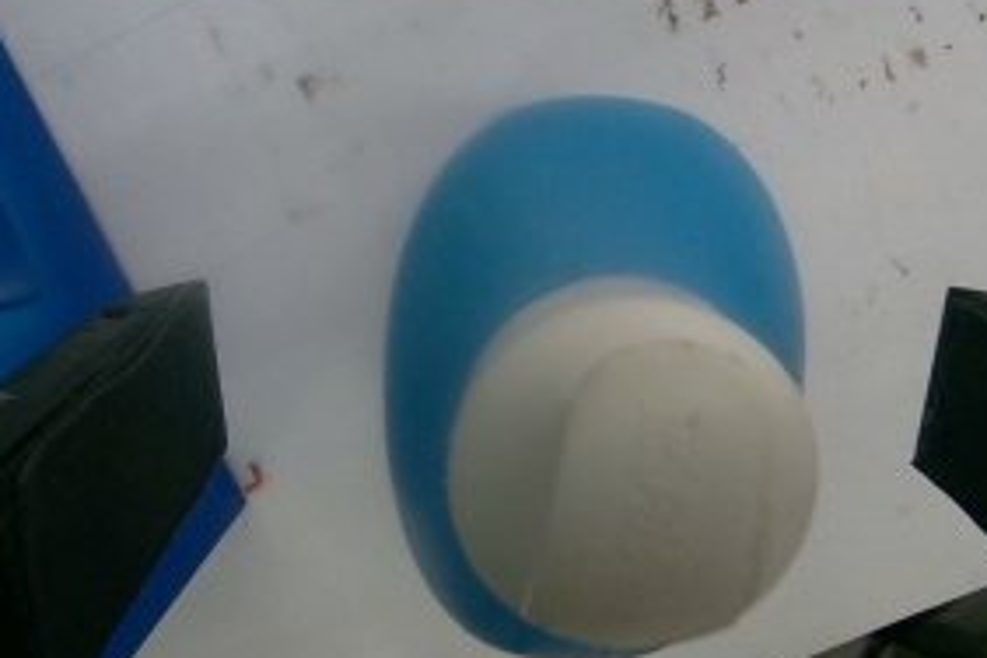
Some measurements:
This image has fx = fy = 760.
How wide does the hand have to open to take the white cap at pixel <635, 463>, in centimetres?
Roughly 3.1 cm.
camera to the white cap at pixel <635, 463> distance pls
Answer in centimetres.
It's about 5.8 cm away.
